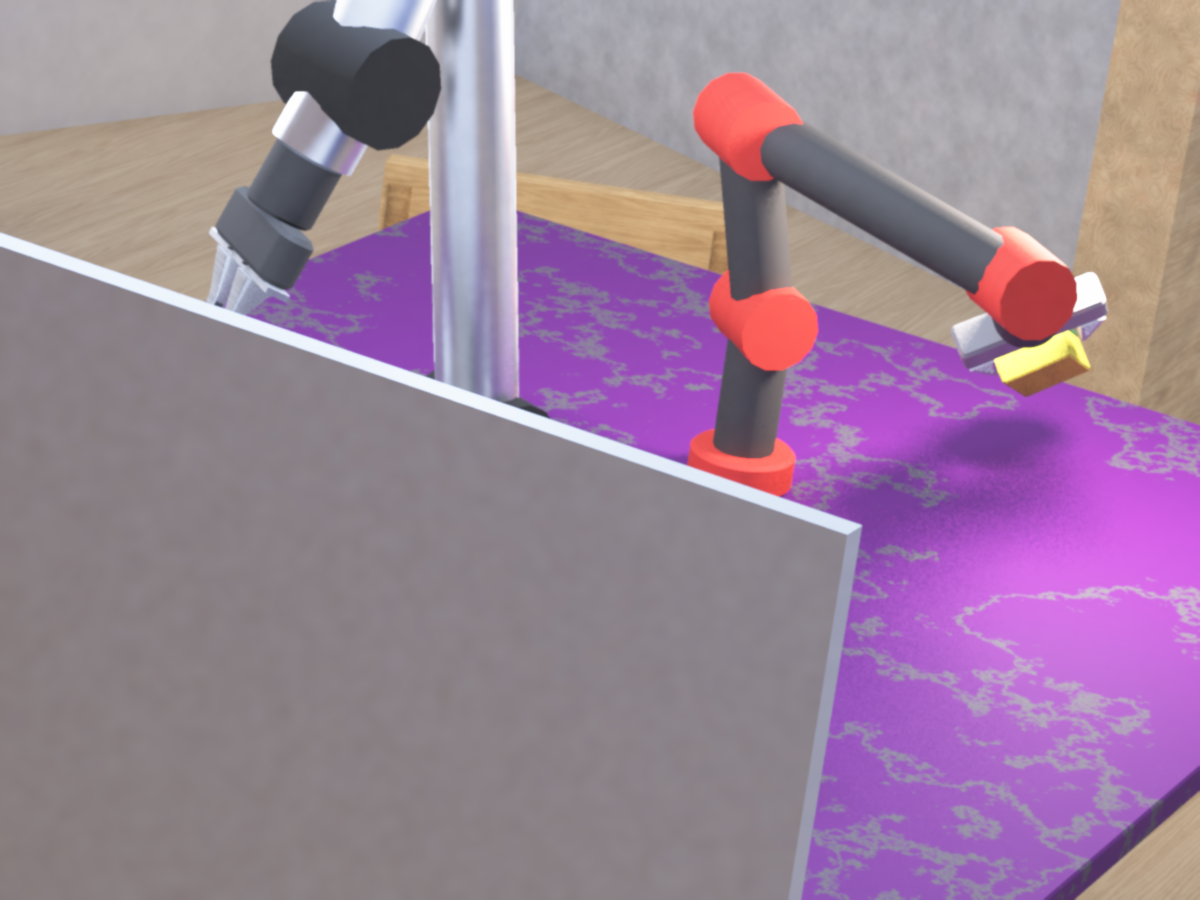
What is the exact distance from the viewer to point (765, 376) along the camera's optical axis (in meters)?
3.720

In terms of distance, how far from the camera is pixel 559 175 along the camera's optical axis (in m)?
7.473

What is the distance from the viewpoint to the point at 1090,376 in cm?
531.4

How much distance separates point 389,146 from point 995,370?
2.750 feet

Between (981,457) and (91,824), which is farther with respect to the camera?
(981,457)

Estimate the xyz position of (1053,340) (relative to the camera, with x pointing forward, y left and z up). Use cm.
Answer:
(381.6, -42.0, 10.1)

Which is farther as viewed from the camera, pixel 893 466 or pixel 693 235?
pixel 693 235

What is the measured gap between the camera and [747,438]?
3741 mm

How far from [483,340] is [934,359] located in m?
0.879

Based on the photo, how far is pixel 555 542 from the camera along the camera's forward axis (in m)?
2.627

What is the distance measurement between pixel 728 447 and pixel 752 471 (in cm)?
3.5

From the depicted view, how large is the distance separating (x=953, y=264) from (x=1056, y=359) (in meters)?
0.304

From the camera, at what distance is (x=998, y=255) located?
3528 millimetres

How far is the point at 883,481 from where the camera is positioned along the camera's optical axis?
3834mm

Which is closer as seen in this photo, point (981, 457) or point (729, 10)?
point (981, 457)

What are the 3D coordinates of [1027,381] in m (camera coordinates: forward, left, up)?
(3.854, -0.400, 0.064)

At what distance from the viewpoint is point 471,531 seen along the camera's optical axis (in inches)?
104.67
